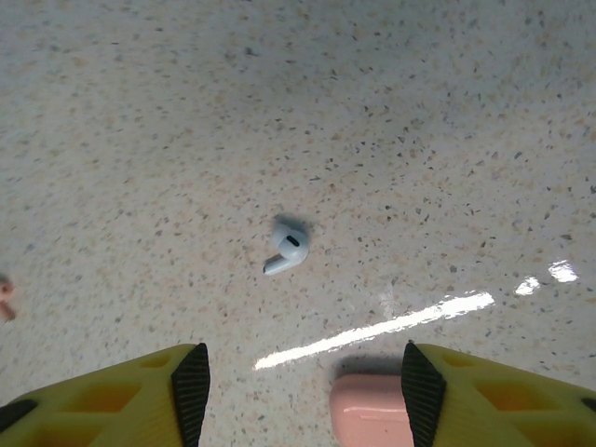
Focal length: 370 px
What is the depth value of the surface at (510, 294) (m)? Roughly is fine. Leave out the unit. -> 0.17
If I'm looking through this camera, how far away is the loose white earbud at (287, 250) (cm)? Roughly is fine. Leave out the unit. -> 18
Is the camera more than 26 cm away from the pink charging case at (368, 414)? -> No.
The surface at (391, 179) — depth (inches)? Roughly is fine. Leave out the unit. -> 7
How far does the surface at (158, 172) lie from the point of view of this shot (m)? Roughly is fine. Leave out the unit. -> 0.20
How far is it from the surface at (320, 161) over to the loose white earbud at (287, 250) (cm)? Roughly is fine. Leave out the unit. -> 5
